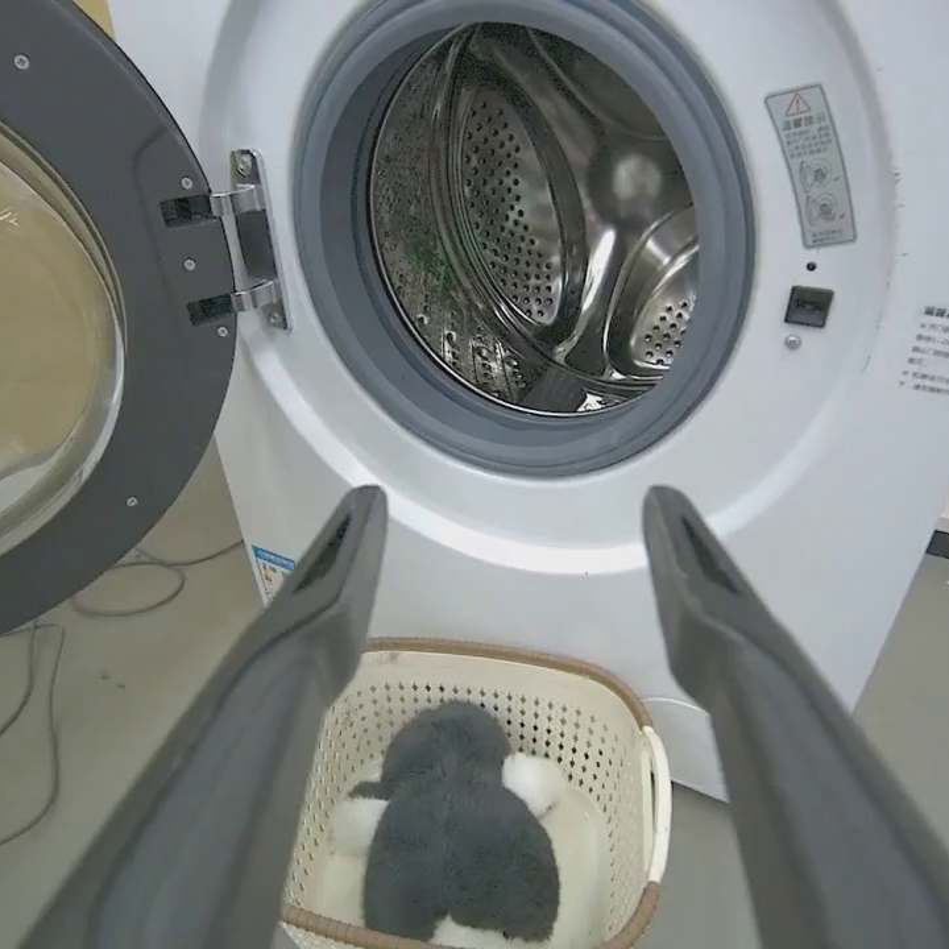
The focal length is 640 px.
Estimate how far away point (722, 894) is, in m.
0.535
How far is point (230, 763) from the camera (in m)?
0.062
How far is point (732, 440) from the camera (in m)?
0.421
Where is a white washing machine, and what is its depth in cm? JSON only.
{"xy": [572, 252], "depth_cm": 78.9}
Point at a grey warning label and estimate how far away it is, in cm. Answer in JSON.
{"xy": [800, 114], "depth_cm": 31.8}
